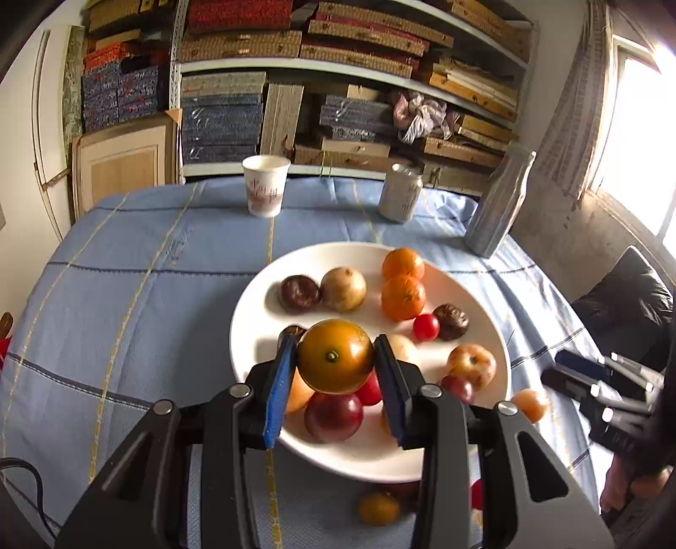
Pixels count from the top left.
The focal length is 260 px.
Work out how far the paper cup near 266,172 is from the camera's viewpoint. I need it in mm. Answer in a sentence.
The distance between the lens and the paper cup near 266,172 is 336 mm.

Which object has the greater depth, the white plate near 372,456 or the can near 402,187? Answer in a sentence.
Between the white plate near 372,456 and the can near 402,187, the greater distance from the camera belongs to the can.

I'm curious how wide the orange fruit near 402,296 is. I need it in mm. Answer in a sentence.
The estimated width of the orange fruit near 402,296 is 44 mm.

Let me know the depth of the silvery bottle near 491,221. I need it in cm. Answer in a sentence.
Seen from the camera, the silvery bottle near 491,221 lies at a depth of 37.9 cm.

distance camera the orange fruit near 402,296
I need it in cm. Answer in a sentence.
From the lens, the orange fruit near 402,296 is about 24.0 cm away.

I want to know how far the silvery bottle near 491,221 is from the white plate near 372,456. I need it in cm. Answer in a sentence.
The Euclidean distance from the silvery bottle near 491,221 to the white plate near 372,456 measures 40.1 cm.

